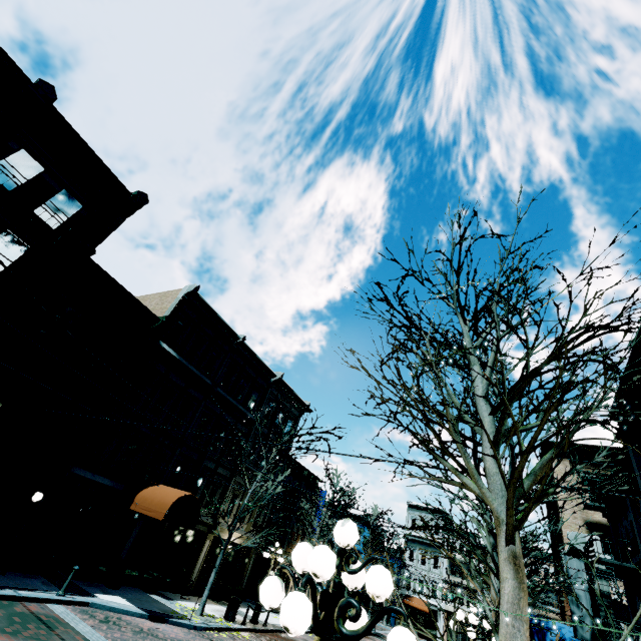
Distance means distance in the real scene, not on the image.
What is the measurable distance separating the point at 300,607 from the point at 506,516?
283 centimetres

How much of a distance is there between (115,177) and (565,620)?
40.4 m

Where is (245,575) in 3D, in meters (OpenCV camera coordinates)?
(-5.08, 17.36, 21.83)

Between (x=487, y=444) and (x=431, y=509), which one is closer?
(x=487, y=444)

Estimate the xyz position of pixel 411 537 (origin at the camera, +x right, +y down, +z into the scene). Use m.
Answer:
(12.79, 30.59, 45.22)

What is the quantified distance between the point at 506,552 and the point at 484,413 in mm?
1791

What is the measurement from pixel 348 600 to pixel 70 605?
1460cm

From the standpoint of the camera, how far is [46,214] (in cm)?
1359

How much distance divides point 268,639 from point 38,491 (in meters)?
12.8

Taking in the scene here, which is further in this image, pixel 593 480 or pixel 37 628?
pixel 593 480

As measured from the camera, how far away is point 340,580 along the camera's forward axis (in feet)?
9.50

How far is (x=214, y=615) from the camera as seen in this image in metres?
15.8

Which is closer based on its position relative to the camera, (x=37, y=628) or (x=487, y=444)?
(x=487, y=444)

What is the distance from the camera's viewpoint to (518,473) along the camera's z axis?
3.81 meters

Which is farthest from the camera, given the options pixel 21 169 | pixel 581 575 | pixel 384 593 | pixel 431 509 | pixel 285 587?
pixel 431 509

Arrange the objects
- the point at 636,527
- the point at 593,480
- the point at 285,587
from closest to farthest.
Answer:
1. the point at 636,527
2. the point at 593,480
3. the point at 285,587

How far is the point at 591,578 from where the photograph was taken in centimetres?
1438

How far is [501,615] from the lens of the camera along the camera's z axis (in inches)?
140

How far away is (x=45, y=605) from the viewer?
10.6 meters

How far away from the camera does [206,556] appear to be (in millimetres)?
19422

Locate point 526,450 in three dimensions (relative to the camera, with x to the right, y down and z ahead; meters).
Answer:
(2.43, 1.53, 3.79)

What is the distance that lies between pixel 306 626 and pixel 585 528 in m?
24.8

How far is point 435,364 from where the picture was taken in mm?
4410
